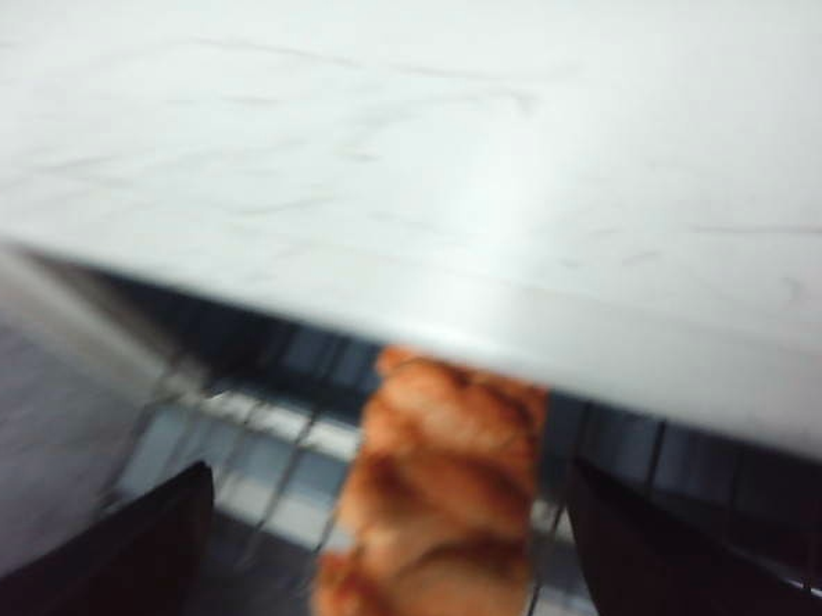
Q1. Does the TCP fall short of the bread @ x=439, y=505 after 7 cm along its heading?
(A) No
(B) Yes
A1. (A) No

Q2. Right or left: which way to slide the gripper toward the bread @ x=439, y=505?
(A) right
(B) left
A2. (A) right

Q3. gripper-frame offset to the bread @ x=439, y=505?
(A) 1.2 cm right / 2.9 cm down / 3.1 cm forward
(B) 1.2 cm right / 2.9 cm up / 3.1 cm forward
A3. (A) 1.2 cm right / 2.9 cm down / 3.1 cm forward

